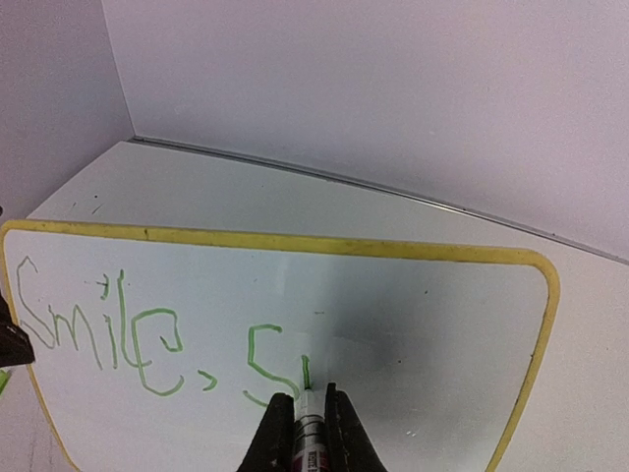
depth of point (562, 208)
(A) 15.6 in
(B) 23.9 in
(A)

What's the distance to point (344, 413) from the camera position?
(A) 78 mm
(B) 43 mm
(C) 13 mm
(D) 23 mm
(A)

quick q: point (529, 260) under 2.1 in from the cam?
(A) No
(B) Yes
(A)

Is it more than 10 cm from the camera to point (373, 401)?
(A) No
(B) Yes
(B)

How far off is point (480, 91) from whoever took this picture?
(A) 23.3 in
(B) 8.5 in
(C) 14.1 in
(C)

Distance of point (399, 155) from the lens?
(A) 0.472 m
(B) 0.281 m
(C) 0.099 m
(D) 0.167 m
(A)

